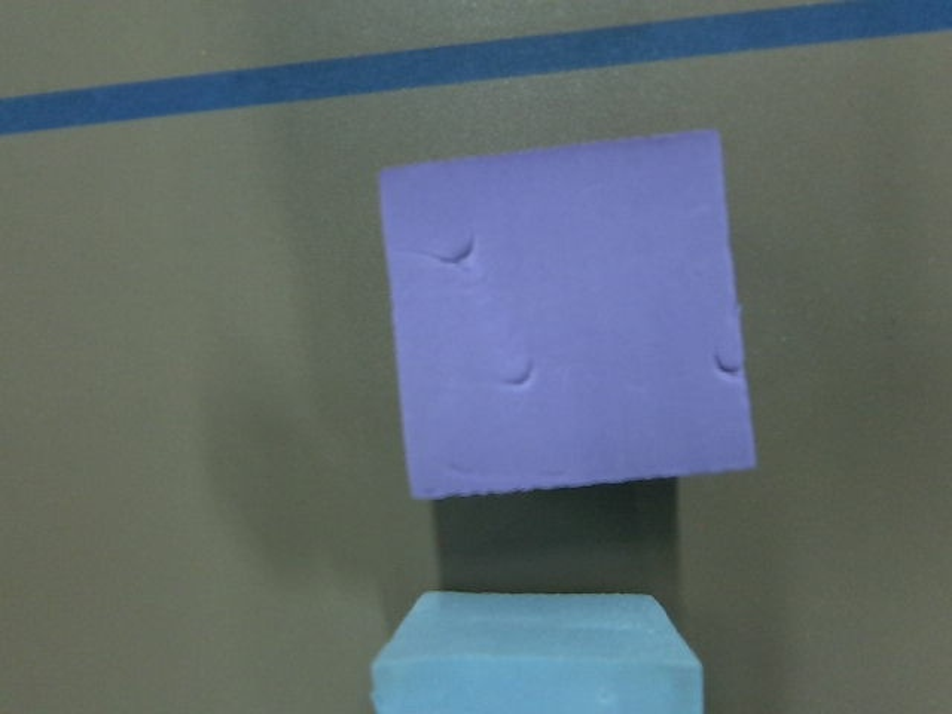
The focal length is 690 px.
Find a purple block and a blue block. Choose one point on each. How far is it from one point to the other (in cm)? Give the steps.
Purple block: at (564, 329), depth ≈ 12.0 cm
Blue block: at (536, 655), depth ≈ 13.0 cm
Difference in the image plane ≈ 6.2 cm
Depth difference = 13.0 - 12.0 = 1.0 cm
Distance = √(difference in the image plane² + depth difference²) = √(6.2² + 1.0²) = 6.3 cm
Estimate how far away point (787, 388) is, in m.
0.178
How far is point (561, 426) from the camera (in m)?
0.120
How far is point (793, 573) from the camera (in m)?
0.178
